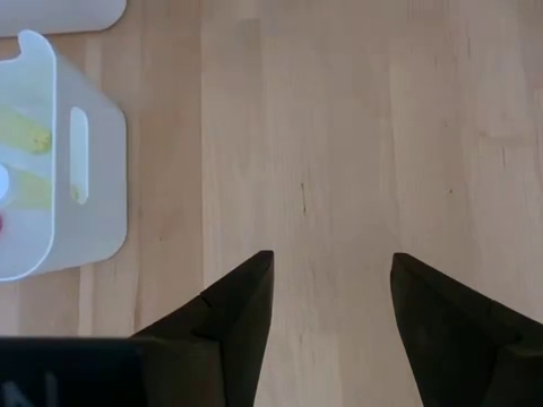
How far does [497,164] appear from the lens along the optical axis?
0.792 feet

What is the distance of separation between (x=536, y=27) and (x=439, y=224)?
161 mm

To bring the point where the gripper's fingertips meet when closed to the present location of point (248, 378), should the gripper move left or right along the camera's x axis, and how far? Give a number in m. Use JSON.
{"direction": "left", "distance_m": 0.024}

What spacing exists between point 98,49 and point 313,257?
236 mm

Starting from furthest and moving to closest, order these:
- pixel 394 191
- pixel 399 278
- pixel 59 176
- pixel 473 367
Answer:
1. pixel 394 191
2. pixel 59 176
3. pixel 399 278
4. pixel 473 367

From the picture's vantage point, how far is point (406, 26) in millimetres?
264

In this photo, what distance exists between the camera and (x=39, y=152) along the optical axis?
11.45 inches

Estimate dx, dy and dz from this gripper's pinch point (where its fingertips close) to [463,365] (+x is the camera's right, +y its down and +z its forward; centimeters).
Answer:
(1.6, 0.9, -4.5)

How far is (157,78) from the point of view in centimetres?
29.1

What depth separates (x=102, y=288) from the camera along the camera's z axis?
0.276 metres

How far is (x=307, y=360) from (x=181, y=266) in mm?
110

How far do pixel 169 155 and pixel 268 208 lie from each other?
0.283 feet

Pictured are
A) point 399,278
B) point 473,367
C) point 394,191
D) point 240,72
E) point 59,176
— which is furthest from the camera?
point 240,72

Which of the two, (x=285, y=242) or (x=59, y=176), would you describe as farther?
(x=285, y=242)

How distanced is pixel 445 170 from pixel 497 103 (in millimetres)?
61

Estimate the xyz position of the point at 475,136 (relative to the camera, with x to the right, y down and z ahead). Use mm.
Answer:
(143, -47, 246)

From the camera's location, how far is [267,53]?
0.279 metres

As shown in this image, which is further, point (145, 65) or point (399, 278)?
point (145, 65)

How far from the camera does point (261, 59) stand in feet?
0.917

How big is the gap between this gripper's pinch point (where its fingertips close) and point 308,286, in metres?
0.149

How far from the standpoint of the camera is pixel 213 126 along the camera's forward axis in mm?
279

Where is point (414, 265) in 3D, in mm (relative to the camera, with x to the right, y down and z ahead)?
(37, 16, 92)

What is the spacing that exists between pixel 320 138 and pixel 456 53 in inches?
4.60

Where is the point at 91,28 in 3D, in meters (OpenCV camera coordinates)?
(-0.142, -0.139, 0.302)

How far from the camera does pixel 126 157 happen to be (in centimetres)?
28.4

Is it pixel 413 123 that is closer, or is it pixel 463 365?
pixel 463 365

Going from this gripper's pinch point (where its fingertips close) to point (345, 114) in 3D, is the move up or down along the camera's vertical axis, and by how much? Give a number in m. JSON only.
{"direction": "up", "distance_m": 0.085}
